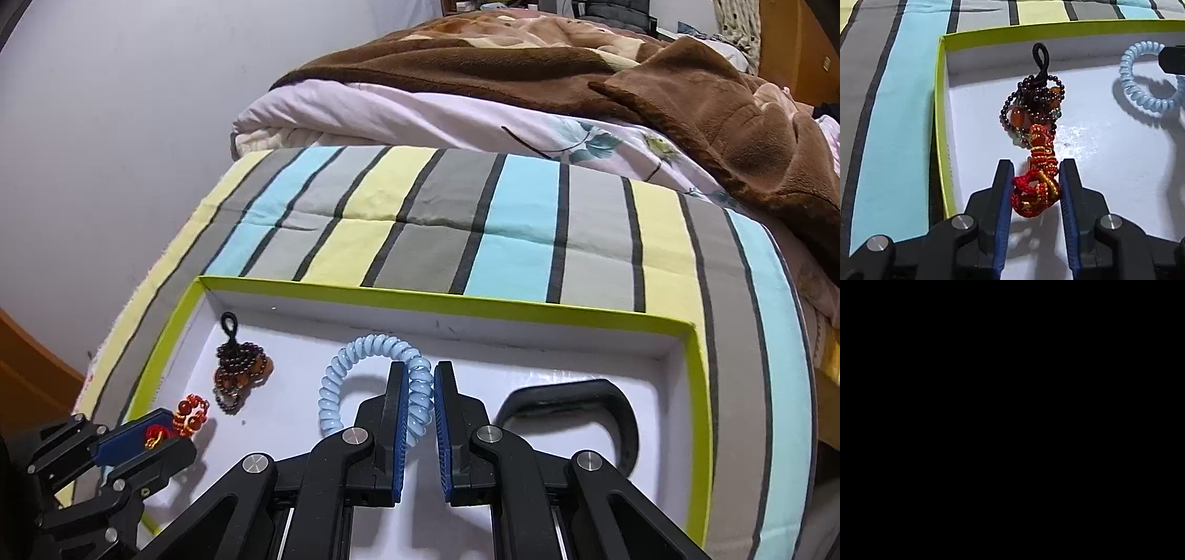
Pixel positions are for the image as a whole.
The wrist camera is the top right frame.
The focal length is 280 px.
1. Of the two, pixel (1103,252) and the striped cloth at (893,64), which one is farther back?
the striped cloth at (893,64)
2. Depth reading at pixel (1011,88)? Measure in millimetres.
approx. 180 millimeters
3. How far does pixel (1003,174) lie from the point of view of this shot? Measure in millimetres.
approx. 107 millimeters
4. Pixel (1033,159) from the striped cloth at (893,64), distance? Measure in millimetres.
approx. 130 millimeters
5. What is the depth value of pixel (912,183)? Measure in millimetres.
approx. 145 millimeters
6. Could you check if pixel (1033,159) is closer to the camera than 65 millimeters? Return a boolean.
false
7. need distance pixel (1011,88) to pixel (943,122)
Measure in millimetres.
approx. 61 millimeters
8. Does pixel (853,167) lie beyond 100 millimeters of the camera? Return a boolean.
true
